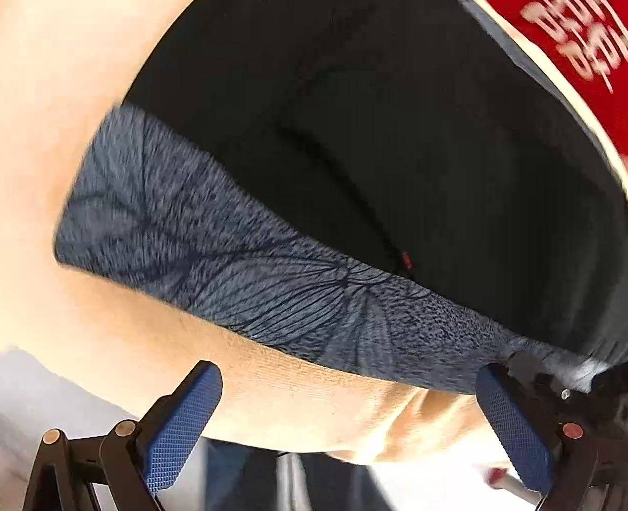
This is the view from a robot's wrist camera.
Input: Depth-wise, the spot at pixel (x=426, y=130) or the spot at pixel (x=250, y=286): which comes first?
Output: spot at pixel (x=250, y=286)
Input: From this vantage point, how far off is the spot at pixel (x=481, y=261) in m? Leave out the unit.
Output: 0.210
Input: If you measured straight from the spot at pixel (x=388, y=81) to the spot at pixel (x=323, y=47) with a ruler, what would you get in m? Leave out the unit.
Output: 0.050
Input: Which is farther from the spot the photo was taken from, the spot at pixel (x=323, y=47) or the spot at pixel (x=285, y=433)?
Output: spot at pixel (x=285, y=433)
Input: What is the depth value of the spot at pixel (x=279, y=442) in m? Leave out the unit.
Output: 0.217
Input: Let me know the depth of the spot at pixel (x=388, y=81). [m] Leave out the unit.
Output: 0.181
Input: How far do you reckon the spot at pixel (x=426, y=130) is from the spot at pixel (x=285, y=433) in m? Leave out the unit.
Output: 0.250
Input: How far from the spot at pixel (x=481, y=261) is the spot at pixel (x=250, y=286) in m? Leave out the unit.
Output: 0.173
